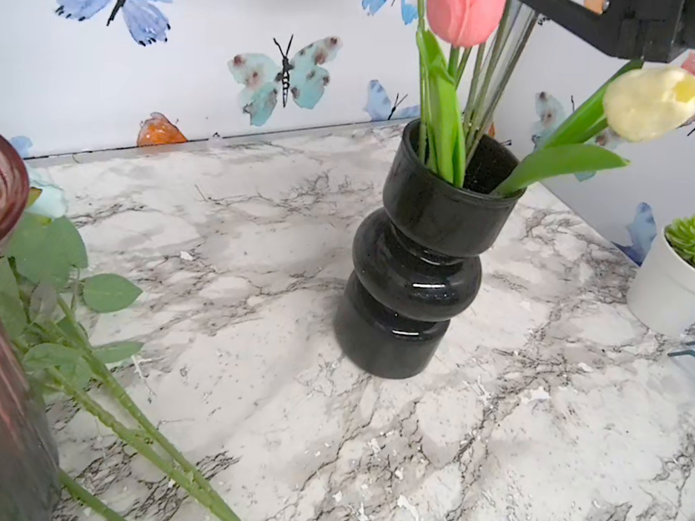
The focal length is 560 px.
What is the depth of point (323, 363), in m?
0.454
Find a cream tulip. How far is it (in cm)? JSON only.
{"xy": [664, 102], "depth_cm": 26.4}
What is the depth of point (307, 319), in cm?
48.2
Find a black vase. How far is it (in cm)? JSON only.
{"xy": [420, 244], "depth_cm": 39.6}
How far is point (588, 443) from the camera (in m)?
0.475
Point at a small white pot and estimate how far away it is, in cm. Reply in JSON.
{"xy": [675, 293], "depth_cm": 58.5}
